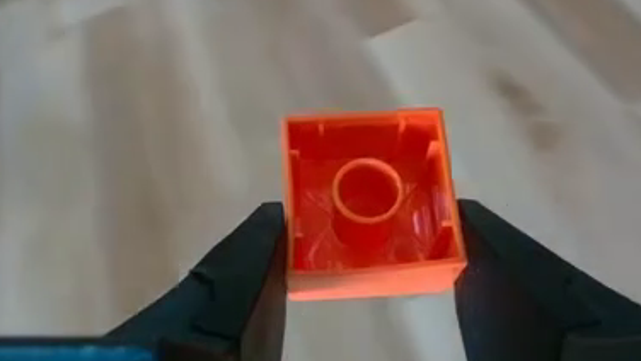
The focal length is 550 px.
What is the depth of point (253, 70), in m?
0.314
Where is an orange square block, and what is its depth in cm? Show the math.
Position in the image: (370, 191)
Opposite edges: (368, 113), (378, 295)
Apparent size = sqrt((378 - 368)^2 + (295 - 113)^2) = 182 px
True size ≈ 3.3 cm
Distance from the camera = focal length * true size / apparent size = 550 * 3.3 / 182 = 10.0 cm
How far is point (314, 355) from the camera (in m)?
0.221
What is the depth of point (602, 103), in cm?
25.7
